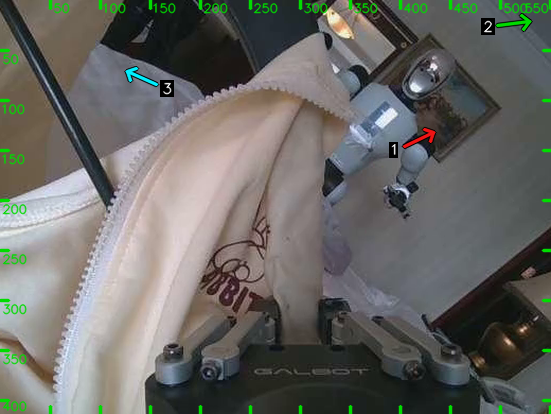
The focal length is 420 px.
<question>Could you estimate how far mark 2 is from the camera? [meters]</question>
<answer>Around 3.04m.</answer>
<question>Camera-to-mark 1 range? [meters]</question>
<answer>Around 3.31m.</answer>
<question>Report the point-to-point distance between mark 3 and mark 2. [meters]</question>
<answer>Around 3.17m.</answer>
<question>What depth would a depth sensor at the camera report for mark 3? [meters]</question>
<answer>Around 1.07m.</answer>
